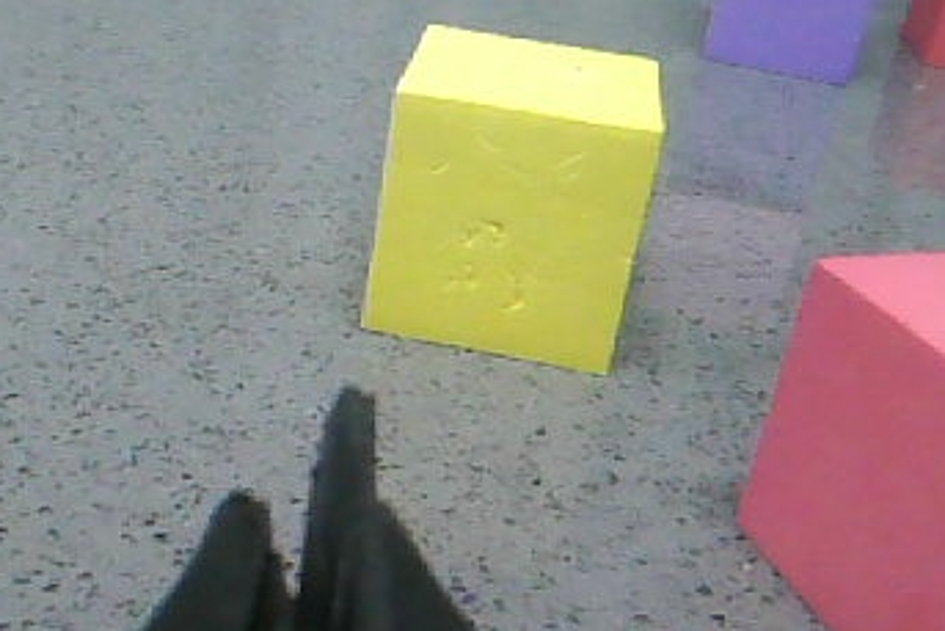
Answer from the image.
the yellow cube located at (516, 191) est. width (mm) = 59
